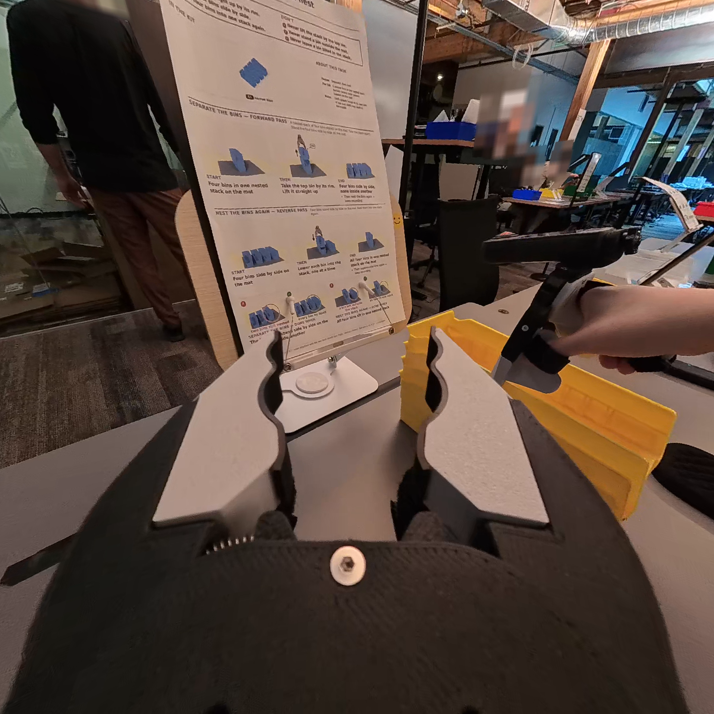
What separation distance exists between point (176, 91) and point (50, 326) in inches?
105.38

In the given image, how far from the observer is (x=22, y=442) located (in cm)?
129.4

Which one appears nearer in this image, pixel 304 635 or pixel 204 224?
pixel 304 635

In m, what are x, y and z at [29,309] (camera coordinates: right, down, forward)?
(-2.231, -0.328, 2.053)

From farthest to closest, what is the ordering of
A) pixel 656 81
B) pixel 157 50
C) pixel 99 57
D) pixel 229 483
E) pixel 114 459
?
pixel 656 81 → pixel 99 57 → pixel 114 459 → pixel 157 50 → pixel 229 483

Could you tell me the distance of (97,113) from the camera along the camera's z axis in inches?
51.63

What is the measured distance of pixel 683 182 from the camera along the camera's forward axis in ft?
15.919

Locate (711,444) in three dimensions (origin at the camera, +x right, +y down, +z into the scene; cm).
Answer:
(61.1, 15.0, 51.6)

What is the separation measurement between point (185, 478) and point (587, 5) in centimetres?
709.7

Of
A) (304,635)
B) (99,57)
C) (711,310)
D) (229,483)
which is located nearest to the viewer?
(304,635)

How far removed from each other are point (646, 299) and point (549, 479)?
0.263 meters

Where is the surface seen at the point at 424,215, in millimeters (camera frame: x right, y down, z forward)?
(649, -1353, 2855)

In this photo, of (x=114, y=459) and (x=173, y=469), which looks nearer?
(x=173, y=469)

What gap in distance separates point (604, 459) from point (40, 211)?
5807 mm

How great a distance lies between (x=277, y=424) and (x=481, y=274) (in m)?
1.334

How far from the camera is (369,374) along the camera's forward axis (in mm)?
630

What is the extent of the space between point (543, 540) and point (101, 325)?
9.208ft

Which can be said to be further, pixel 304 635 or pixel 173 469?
pixel 173 469

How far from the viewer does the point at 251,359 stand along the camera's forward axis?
11.0cm

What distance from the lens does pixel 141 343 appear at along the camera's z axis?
1.977 metres

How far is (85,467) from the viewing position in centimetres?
41.2

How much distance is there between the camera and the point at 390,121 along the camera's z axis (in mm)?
4867

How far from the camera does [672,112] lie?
4909 millimetres
